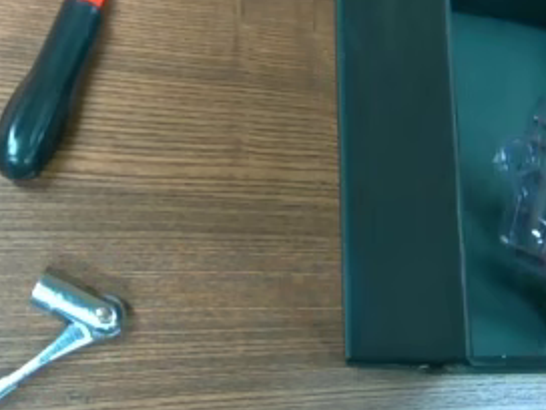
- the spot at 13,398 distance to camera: 23.0 centimetres.
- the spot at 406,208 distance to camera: 24.7 centimetres.
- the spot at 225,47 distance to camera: 29.0 centimetres.
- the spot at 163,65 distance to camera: 27.8 centimetres.
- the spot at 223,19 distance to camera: 29.3 centimetres.
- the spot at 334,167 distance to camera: 29.7 centimetres.
